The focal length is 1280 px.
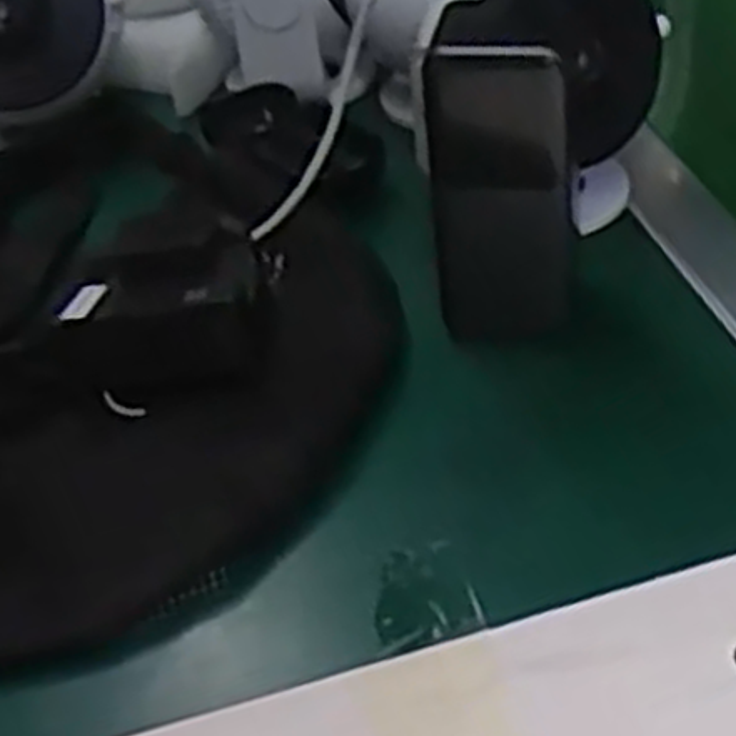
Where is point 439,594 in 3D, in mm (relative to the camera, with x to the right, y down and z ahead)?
(24, 76, 429)

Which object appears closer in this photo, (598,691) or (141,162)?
(598,691)

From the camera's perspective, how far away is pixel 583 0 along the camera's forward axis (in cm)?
52.7

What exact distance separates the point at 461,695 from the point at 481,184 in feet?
0.630

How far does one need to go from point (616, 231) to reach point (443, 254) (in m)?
0.125

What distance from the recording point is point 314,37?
2.195 ft

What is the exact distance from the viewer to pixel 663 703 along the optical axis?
381 millimetres

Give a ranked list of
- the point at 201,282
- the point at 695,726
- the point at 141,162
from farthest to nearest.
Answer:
1. the point at 141,162
2. the point at 201,282
3. the point at 695,726

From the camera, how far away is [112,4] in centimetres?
67.7

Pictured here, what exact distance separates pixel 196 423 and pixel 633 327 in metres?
0.188

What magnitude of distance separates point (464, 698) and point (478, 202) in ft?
0.621

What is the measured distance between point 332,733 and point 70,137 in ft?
1.317

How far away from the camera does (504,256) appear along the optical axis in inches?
19.71

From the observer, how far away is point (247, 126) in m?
0.688

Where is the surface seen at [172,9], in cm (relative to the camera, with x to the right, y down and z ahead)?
(-11.3, -20.7, 73.9)

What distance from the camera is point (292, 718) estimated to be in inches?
15.61

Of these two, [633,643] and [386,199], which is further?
[386,199]

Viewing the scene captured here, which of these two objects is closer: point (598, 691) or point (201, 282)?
point (598, 691)

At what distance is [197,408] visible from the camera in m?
0.513

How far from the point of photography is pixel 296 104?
2.247 ft

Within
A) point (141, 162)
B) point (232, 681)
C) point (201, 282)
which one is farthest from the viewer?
point (141, 162)

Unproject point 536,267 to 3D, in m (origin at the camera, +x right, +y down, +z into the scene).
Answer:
(0.067, -0.040, 0.507)
